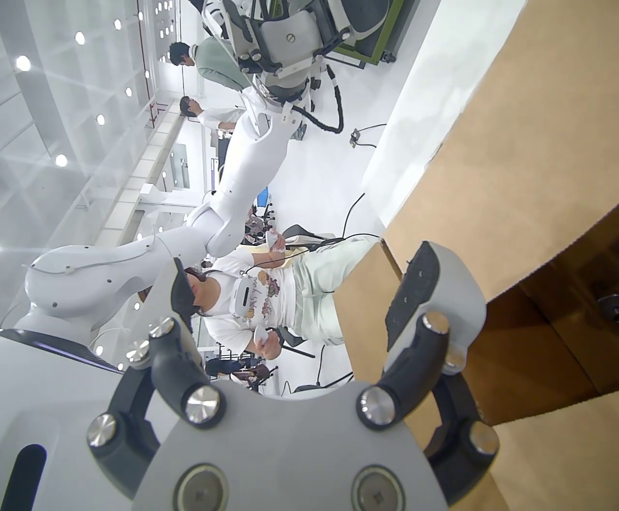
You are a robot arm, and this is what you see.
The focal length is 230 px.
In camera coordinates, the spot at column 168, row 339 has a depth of 76 millimeters.
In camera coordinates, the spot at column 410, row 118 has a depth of 419 millimeters.
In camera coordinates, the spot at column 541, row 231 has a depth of 121 millimeters.
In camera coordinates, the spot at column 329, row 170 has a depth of 2221 millimeters.
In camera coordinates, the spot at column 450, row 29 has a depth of 323 millimeters.
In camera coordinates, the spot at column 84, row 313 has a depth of 322 millimeters.
